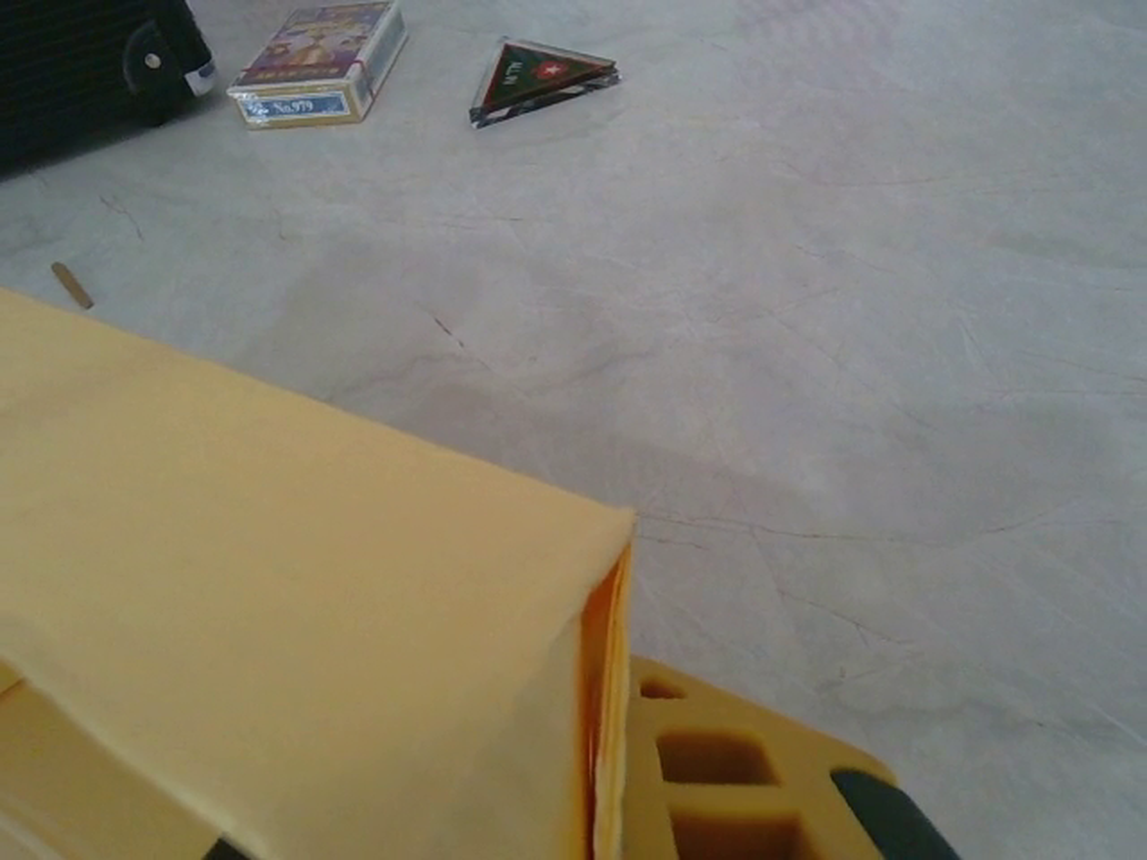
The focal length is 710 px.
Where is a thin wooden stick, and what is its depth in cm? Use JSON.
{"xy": [61, 269], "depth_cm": 27.6}
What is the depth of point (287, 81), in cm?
31.4
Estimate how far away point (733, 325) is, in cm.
21.4
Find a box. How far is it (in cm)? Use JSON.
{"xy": [319, 72], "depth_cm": 31.6}
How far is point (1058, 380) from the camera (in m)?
0.187
